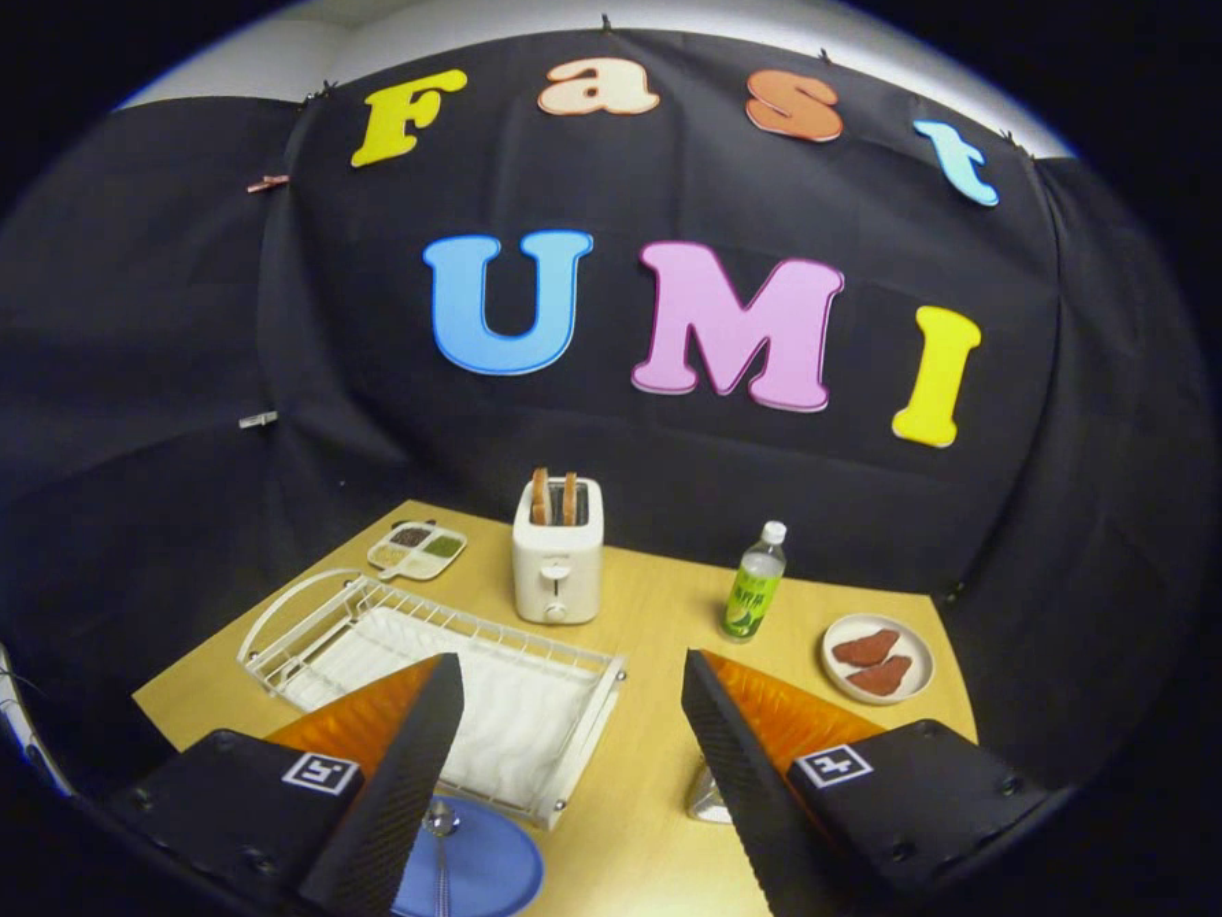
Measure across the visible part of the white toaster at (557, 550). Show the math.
Physical size ≈ 11.4 cm
Opposite edges: (513, 550), (602, 550)
Apparent size = 602 − 513 = 89 px
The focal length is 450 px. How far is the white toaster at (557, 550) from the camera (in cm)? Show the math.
Depth = focal length × physical size ÷ apparent size = 450 × 11.4 ÷ 89 = 57.6 cm
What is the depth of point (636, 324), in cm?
70.9
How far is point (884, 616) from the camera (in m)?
0.580
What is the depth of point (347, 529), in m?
1.004
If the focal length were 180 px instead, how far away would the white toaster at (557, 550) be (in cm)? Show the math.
Depth = focal length × physical size ÷ apparent size = 180 × 11.4 ÷ 89 = 23.1 cm
